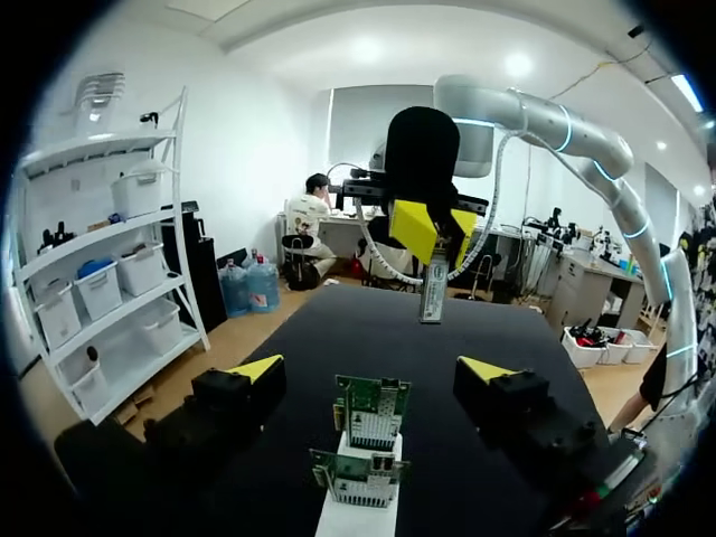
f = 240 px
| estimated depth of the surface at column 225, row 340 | 1.47 m. |
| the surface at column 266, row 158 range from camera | 2.27 m. |
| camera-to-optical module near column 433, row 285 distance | 0.15 m. |
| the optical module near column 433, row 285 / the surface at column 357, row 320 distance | 0.42 m. |
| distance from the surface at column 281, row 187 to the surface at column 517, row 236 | 2.80 m. |
